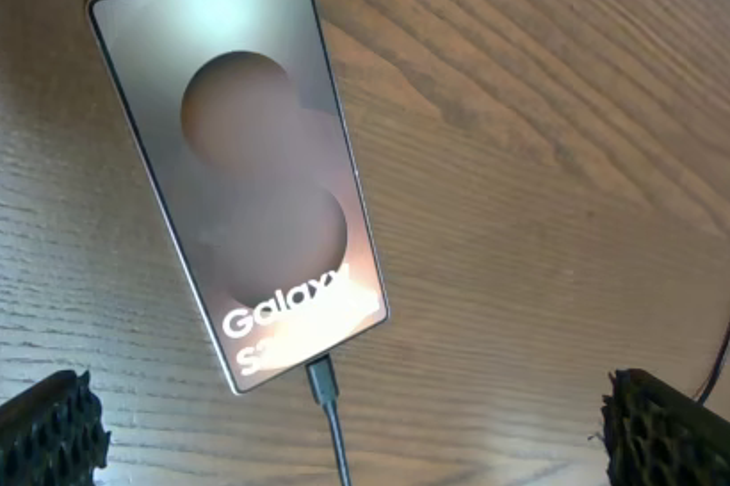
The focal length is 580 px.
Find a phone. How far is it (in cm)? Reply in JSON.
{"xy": [209, 32], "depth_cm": 19.6}
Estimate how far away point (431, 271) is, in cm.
28.6
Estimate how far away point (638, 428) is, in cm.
9.2
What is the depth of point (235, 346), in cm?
23.3
